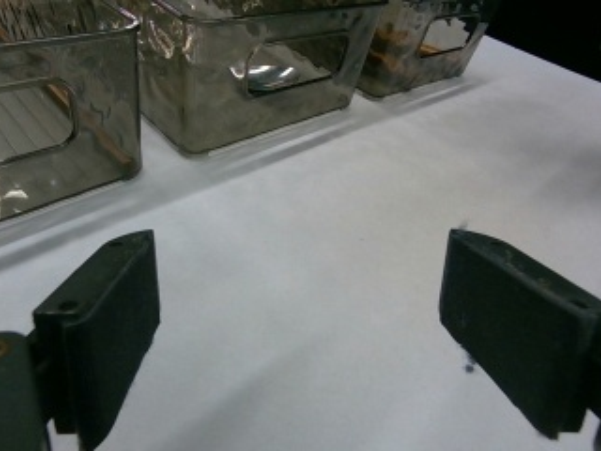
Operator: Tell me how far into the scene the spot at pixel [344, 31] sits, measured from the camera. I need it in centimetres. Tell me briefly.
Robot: Looking through the camera, the spot at pixel [344, 31] is about 25.2 cm away.
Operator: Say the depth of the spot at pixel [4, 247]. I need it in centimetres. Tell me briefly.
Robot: Measured from the camera, the spot at pixel [4, 247] is 16.2 cm away.
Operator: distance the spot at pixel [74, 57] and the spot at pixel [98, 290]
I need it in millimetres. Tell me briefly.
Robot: Straight-line distance, the spot at pixel [74, 57] to the spot at pixel [98, 290]: 121 mm.
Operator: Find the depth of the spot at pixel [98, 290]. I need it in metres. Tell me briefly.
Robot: The spot at pixel [98, 290] lies at roughly 0.068 m from the camera.
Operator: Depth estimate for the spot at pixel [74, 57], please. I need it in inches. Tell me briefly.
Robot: Measured from the camera, the spot at pixel [74, 57] is 5.8 in away.
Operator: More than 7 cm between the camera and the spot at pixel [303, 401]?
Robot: Yes.
